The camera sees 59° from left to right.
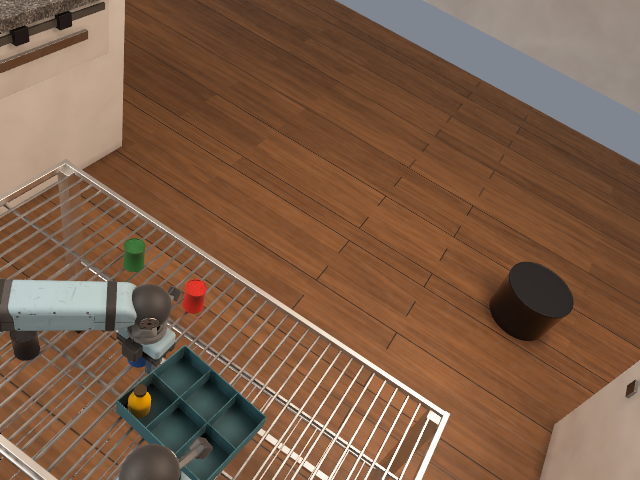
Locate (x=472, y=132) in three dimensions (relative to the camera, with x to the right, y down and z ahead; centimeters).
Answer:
(110.3, -77.8, 408.7)

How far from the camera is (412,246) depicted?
10.227 feet

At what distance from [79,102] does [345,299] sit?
152.5 centimetres

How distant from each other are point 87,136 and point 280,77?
1.564 meters

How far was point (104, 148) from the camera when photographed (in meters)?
2.904

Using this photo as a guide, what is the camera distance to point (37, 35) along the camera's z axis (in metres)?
2.139

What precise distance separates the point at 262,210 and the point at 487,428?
1.519 m

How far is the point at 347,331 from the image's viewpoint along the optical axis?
2617mm

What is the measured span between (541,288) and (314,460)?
1.429m

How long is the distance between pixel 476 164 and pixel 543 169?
22.05 inches

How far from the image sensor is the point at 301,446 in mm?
2194

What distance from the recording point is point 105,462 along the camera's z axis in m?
1.968

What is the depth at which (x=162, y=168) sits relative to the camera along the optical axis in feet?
9.834

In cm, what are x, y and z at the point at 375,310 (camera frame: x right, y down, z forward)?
(27.0, 34.3, 274.5)

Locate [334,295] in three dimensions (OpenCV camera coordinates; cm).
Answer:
(7.0, 26.9, 273.8)

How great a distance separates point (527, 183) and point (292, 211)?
1764 millimetres

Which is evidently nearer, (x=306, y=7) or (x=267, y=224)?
(x=267, y=224)

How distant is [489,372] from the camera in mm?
2681

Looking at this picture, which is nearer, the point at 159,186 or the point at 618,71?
the point at 159,186

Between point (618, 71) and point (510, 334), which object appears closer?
point (510, 334)

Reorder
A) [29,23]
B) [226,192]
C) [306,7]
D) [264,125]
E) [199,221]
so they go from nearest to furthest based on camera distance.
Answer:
[29,23] < [199,221] < [226,192] < [264,125] < [306,7]

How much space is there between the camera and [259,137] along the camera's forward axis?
3.391 m

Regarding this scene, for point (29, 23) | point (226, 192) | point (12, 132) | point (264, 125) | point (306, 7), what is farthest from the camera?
point (306, 7)
